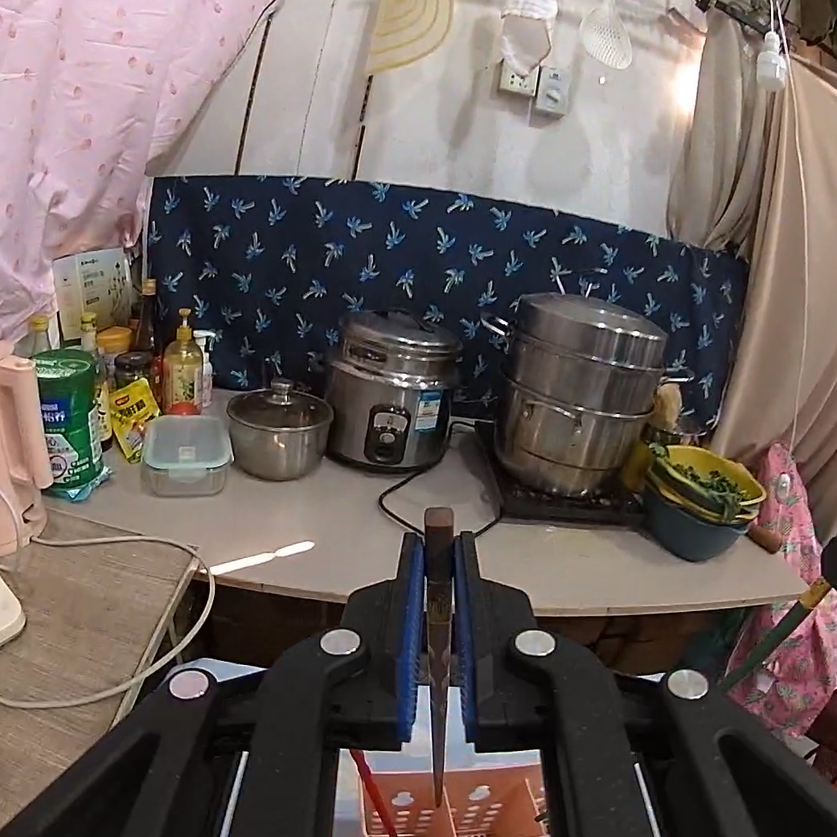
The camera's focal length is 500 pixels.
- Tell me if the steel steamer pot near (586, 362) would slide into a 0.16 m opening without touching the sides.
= No
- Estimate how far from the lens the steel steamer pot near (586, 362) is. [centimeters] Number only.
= 74.6
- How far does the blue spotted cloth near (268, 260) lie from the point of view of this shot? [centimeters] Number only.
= 101.1
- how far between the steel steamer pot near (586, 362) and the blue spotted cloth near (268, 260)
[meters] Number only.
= 0.711
